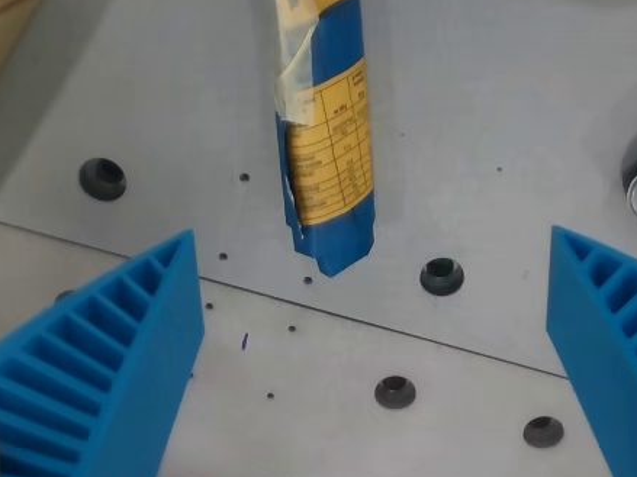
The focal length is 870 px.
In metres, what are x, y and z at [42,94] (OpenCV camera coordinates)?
(-0.102, -0.053, 0.336)

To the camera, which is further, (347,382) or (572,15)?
(347,382)

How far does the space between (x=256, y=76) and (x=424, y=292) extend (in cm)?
11.2

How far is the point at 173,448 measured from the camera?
0.404 metres

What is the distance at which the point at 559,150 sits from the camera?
333mm

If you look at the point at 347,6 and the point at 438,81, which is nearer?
the point at 347,6

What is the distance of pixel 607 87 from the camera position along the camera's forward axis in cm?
32.1

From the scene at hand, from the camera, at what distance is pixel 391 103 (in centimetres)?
32.9

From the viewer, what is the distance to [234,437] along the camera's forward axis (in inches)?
15.72

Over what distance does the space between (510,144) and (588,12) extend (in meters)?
0.055

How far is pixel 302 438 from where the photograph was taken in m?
0.398

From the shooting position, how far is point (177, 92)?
13.06 inches

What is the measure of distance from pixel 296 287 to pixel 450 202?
0.073 metres

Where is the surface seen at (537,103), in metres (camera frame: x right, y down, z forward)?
(0.082, -0.051, 0.325)

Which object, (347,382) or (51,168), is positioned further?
(347,382)

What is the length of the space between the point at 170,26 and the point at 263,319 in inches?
4.93

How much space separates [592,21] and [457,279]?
11.4 cm

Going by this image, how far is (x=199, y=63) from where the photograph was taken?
32.6cm

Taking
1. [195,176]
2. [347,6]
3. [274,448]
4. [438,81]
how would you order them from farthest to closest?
[274,448], [195,176], [438,81], [347,6]

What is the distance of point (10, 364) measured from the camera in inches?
4.23

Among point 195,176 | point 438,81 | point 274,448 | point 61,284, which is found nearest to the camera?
point 438,81

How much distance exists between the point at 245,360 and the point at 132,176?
9.3cm

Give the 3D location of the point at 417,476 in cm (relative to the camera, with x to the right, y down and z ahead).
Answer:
(4.6, 11.0, 40.4)
